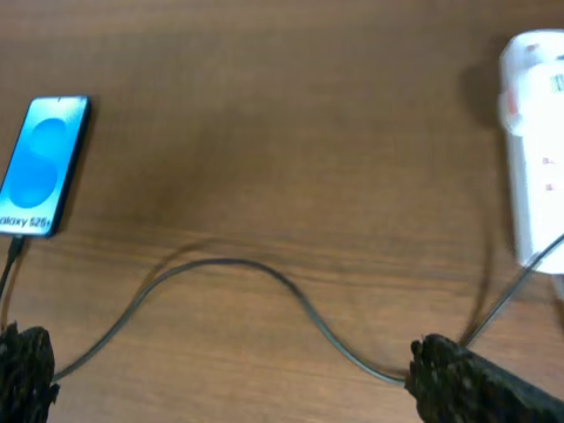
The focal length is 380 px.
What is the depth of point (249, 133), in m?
0.38
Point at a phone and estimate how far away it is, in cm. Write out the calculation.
Pixel: (26, 215)
Edges: (20, 234), (66, 96)
Size in pixels = sqrt((66 - 20)^2 + (234 - 96)^2) = 145 px
Actual size ≈ 15.7 cm
Distance = focal length * actual size / size in pixels = 380 * 15.7 / 145 = 41.1 cm
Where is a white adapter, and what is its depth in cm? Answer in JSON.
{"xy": [559, 107], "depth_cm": 27.3}
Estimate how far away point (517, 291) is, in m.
0.29
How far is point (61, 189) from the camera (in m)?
0.38
